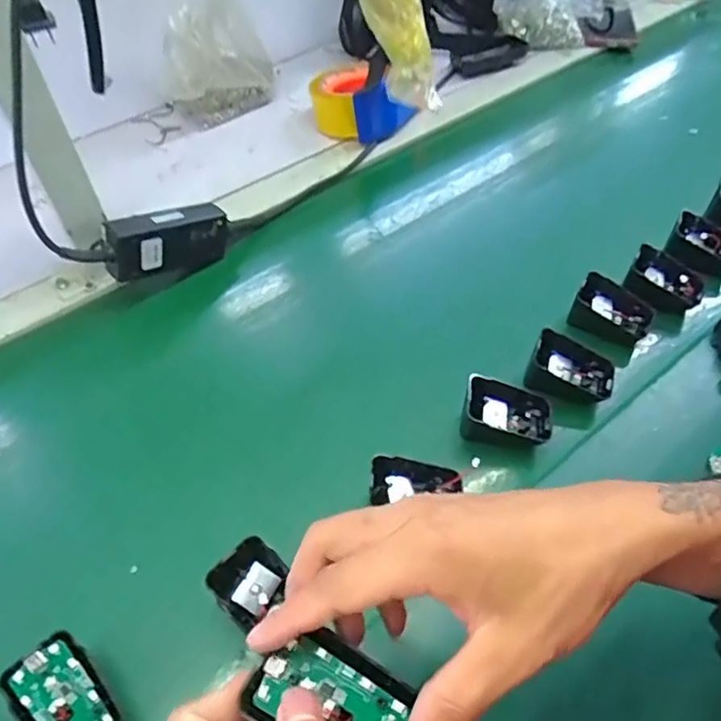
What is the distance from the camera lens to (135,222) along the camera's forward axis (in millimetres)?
532

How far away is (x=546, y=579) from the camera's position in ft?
0.72

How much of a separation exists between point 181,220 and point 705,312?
0.50m

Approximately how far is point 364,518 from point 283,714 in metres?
0.08

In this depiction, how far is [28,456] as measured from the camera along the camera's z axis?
584mm

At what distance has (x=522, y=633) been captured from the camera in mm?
221

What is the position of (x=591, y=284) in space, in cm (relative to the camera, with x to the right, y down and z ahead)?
(20.7, -6.8, 53.2)

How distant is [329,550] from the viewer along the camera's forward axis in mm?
259

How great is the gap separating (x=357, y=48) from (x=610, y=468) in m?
0.68

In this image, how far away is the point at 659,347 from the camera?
20.93 inches

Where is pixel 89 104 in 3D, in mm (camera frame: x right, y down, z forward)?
(-327, -310, 718)

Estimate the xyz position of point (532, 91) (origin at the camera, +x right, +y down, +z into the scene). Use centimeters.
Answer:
(24.9, -38.9, 85.8)

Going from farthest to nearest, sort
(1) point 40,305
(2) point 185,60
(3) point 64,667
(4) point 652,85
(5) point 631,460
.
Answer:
1. (4) point 652,85
2. (2) point 185,60
3. (1) point 40,305
4. (5) point 631,460
5. (3) point 64,667

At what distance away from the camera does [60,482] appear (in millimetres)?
609

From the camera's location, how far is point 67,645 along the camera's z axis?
351 millimetres

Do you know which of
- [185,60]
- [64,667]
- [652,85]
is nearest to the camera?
[64,667]

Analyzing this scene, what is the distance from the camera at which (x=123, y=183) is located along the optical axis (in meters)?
0.70

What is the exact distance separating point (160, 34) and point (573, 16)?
575 millimetres

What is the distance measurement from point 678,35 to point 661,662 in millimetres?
1031

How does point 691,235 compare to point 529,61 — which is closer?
point 691,235

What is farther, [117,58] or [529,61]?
[529,61]

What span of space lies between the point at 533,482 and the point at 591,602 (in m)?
0.26
